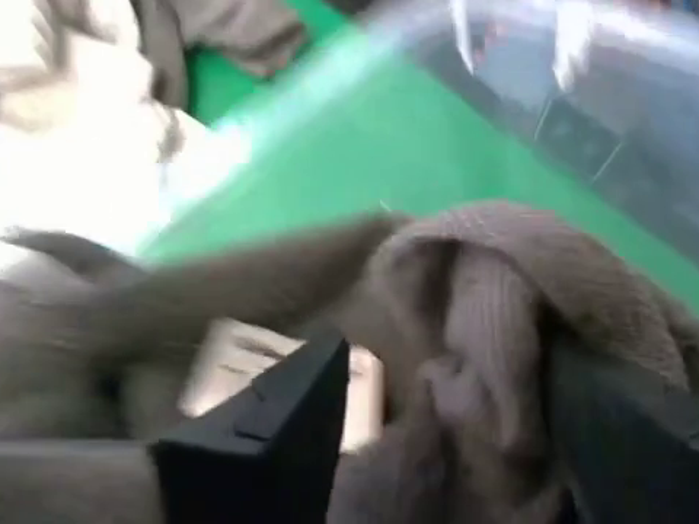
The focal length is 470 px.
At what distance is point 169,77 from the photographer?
12.98 inches

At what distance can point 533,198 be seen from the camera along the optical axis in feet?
0.898

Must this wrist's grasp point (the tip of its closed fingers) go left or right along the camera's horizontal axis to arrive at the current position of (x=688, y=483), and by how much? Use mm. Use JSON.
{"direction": "right", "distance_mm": 20}

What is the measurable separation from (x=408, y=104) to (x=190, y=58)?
0.543ft

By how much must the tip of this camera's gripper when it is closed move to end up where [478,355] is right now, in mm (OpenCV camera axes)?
(6, -1, -11)

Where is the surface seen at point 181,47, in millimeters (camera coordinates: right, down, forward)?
(-117, -151, 344)

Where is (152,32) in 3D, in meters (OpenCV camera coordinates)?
(-0.135, -0.159, 0.340)

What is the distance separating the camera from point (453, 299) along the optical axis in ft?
0.345

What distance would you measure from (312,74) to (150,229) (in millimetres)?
151

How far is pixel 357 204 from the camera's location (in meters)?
0.292

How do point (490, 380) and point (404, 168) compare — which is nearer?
point (490, 380)

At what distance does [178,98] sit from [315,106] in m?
0.090

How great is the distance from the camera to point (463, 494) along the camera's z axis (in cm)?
10.8

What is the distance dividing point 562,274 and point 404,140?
23.5 centimetres

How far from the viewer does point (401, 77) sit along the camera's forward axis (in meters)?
0.325

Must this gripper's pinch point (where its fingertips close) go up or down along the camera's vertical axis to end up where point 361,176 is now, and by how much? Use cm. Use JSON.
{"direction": "up", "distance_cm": 7.4}

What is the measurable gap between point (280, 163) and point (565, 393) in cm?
25.9

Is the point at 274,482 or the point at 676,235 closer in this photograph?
the point at 274,482

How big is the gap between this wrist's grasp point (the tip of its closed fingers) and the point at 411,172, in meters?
0.203

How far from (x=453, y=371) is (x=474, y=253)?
0.090 ft

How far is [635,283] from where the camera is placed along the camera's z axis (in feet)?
0.281

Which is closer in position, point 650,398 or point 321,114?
point 650,398

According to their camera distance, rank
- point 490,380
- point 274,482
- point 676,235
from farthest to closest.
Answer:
point 676,235
point 490,380
point 274,482

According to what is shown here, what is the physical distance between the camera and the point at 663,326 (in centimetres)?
8.6

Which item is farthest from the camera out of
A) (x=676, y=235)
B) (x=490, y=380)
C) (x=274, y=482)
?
(x=676, y=235)

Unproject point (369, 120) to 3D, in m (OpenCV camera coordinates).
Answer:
(0.014, -0.095, 0.315)

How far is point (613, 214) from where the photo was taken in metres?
0.265
